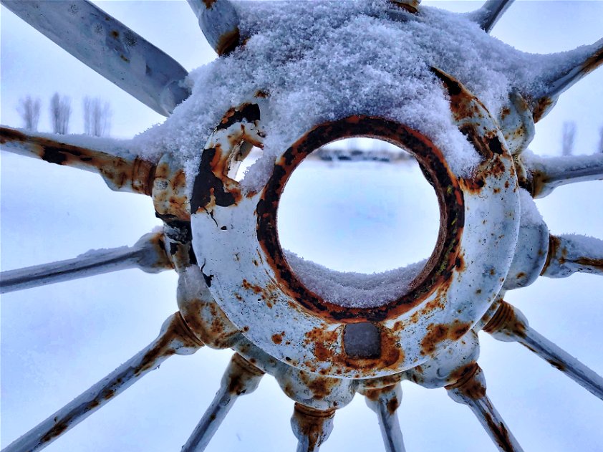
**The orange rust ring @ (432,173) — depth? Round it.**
From the lens, the orange rust ring @ (432,173) is about 37 cm away.

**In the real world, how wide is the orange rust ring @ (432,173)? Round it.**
In reality, the orange rust ring @ (432,173) is 10 cm wide.

